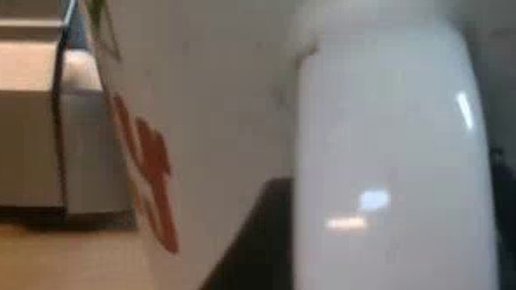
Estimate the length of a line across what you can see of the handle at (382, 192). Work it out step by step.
Actual size ≈ 1.7 cm
Endpoints: (292, 192), (492, 192)
Size in the image = 492 - 292 = 200 px
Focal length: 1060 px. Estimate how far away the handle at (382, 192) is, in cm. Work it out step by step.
Depth = focal length × actual size / size in the image = 1060 × 1.7 / 200 = 9.0 cm
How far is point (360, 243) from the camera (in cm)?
8.2
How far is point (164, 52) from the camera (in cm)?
12.0
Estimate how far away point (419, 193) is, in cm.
8.5
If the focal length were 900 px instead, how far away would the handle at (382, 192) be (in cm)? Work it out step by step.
Depth = focal length × actual size / size in the image = 900 × 1.7 / 200 = 7.7 cm
